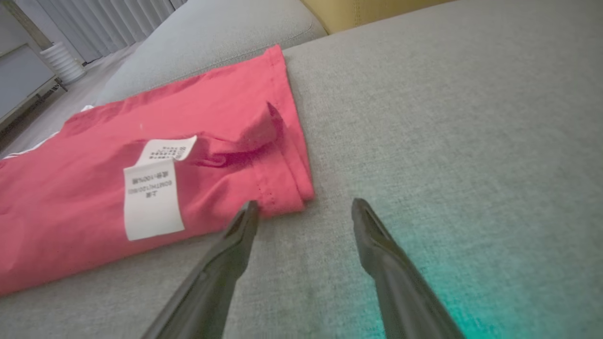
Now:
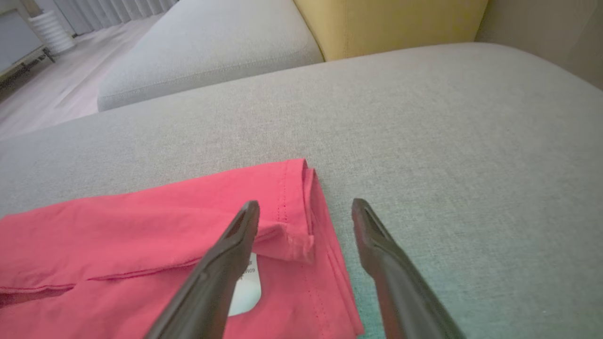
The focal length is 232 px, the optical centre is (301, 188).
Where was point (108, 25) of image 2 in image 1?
[114, 50]
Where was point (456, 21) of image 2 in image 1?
out of view
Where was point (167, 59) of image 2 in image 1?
[161, 61]
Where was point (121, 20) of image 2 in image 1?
[127, 44]
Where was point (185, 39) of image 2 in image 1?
[179, 39]
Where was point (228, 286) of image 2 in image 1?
on the gripper
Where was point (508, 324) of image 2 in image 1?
out of view
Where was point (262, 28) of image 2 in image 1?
[260, 15]
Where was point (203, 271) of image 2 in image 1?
on the gripper
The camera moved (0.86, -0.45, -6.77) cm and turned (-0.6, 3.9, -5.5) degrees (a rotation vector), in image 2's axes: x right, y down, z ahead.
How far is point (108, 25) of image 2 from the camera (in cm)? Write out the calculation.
Same point in image 1: (114, 50)
Lens distortion: too large to triangulate
Depth by eye ≈ 291.5 cm
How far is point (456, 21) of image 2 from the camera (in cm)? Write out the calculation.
Same point in image 1: out of view, so can't triangulate
Depth by eye ≈ 43.5 cm
